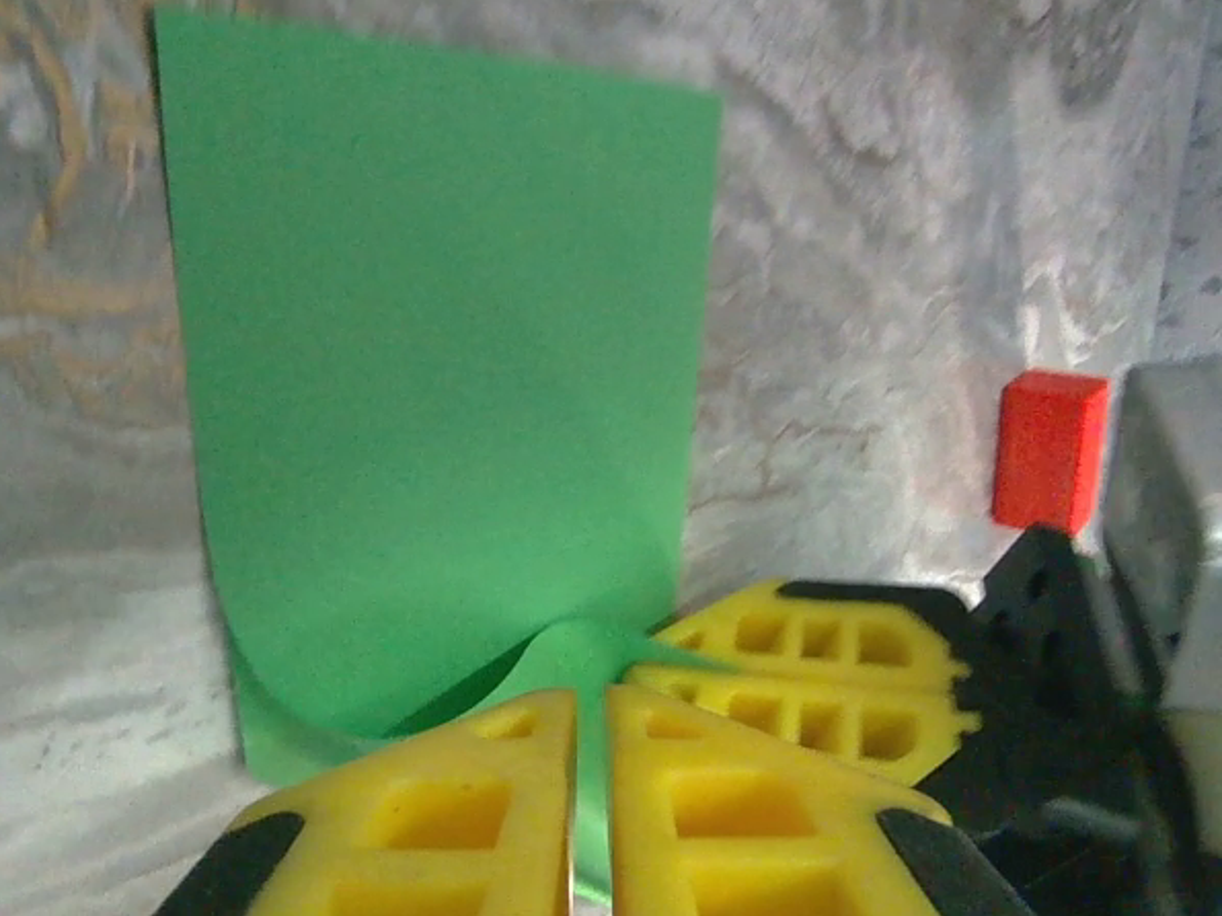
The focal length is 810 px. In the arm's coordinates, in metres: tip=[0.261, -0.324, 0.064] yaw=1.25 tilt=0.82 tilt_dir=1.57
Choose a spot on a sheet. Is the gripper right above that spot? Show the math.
Sheet: at (442, 346)
Going straight down, the gripper lands at: (368, 606)
Offset right in the picture ≈ 0.015 m
Offset up in the picture ≈ 0.040 m
Picture right, in the arm's axes = (cos(yaw), sin(yaw)) = (cos(1.25), sin(1.25)) = (0.315, 0.949)
Picture up, in the arm's axes = (-sin(yaw), cos(yaw)) = (-0.949, 0.315)
Move = offset right · picture right + offset up · picture up = 0.015 · (0.315, 0.949) + 0.040 · (-0.949, 0.315) = (-0.033, 0.027) m
Goal = tip + move = (0.261, -0.324) + (-0.033, 0.027) = (0.228, -0.297) m
Distance to move = √((-0.033)² + 0.027²) = 0.043 m
Lined up (within 0.02 m)? 0.043 ≥ 0.02, so no
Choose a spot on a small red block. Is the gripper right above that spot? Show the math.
Small red block: at (1050, 448)
Going straight down, the gripper lands at: (368, 606)
Offset right in the picture ≈ 0.279 m
Offset up in the picture ≈ -0.020 m, after correcting for the viewing angle (in raw pixels, the point is above the landing spot)
Picture right, in the arm's axes = (cos(yaw), sin(yaw)) = (cos(1.25), sin(1.25)) = (0.315, 0.949)
Picture up, in the arm's axes = (-sin(yaw), cos(yaw)) = (-0.949, 0.315)
Move = offset right · picture right + offset up · picture up = 0.279 · (0.315, 0.949) + (-0.020) · (-0.949, 0.315) = (0.107, 0.258) m
Goal = tip + move = (0.261, -0.324) + (0.107, 0.258) = (0.368, -0.066) m
Distance to move = √(0.107² + 0.258²) = 0.279 m
Lined up (within 0.02 m)? 0.279 ≥ 0.02, so no
